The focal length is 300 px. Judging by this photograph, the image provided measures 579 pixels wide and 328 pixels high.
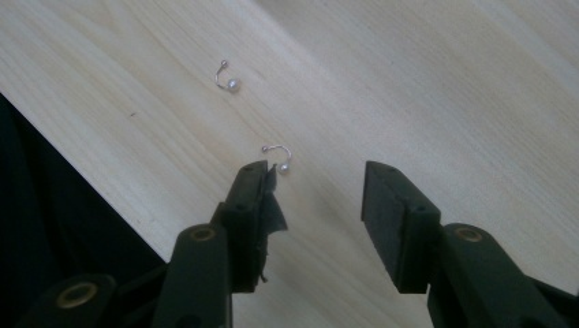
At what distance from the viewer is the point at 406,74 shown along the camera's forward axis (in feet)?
0.469

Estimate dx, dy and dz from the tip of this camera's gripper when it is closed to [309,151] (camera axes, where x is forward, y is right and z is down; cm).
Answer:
(2.9, 0.1, -1.3)

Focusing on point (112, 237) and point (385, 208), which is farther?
point (112, 237)

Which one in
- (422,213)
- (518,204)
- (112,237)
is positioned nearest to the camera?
(422,213)

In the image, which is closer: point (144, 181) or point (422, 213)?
point (422, 213)

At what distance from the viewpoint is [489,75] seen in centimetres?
14.2

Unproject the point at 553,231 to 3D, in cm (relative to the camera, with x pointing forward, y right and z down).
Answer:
(13.8, 12.4, 3.2)

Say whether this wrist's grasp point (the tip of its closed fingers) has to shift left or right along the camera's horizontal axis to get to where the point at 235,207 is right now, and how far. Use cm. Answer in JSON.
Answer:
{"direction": "left", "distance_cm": 2.2}

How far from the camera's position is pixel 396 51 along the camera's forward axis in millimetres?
144

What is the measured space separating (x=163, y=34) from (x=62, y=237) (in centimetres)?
16.0

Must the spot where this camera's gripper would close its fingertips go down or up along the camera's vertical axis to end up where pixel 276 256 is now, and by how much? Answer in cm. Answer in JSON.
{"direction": "down", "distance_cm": 3.7}

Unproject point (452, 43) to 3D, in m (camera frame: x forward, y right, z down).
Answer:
(0.144, 0.080, -0.059)

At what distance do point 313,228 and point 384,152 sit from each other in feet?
0.162

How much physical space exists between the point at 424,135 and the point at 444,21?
5.8 cm

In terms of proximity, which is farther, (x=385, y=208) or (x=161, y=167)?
(x=161, y=167)

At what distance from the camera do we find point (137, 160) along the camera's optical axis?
5.62 inches

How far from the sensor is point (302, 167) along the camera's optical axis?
14.1cm

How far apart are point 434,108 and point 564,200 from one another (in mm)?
74

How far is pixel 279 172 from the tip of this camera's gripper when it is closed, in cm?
3.2

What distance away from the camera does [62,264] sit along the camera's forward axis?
0.684 feet

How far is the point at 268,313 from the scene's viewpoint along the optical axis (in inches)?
5.42

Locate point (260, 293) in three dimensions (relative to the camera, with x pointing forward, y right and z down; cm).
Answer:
(13.8, -1.3, 6.0)

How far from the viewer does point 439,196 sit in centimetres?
13.9

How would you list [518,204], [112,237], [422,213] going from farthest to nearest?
[112,237] → [518,204] → [422,213]

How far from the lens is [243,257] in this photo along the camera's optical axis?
0.073 metres

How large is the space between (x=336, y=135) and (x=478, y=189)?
7.1cm

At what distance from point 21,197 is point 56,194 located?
1.17 inches
